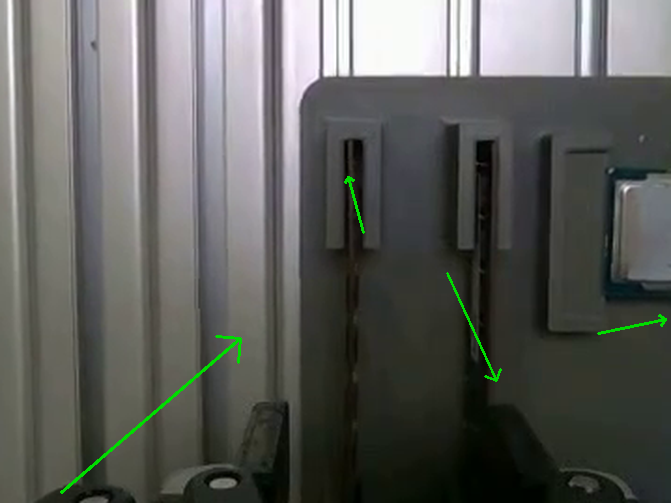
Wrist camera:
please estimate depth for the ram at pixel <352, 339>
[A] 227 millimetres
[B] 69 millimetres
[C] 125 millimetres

A

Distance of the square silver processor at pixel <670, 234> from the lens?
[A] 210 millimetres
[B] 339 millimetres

A

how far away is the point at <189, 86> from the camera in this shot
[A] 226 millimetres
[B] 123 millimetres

A

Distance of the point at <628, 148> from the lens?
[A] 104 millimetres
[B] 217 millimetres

B

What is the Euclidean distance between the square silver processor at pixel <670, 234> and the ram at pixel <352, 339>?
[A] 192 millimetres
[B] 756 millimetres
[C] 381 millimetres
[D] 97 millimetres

D

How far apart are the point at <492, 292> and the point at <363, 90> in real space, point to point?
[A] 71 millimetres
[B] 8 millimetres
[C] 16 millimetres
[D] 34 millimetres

A

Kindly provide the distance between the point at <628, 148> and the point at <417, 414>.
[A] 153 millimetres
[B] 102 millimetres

B

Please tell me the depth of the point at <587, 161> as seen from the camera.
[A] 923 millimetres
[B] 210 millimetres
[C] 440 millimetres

B

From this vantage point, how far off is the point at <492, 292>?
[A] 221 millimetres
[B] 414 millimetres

A

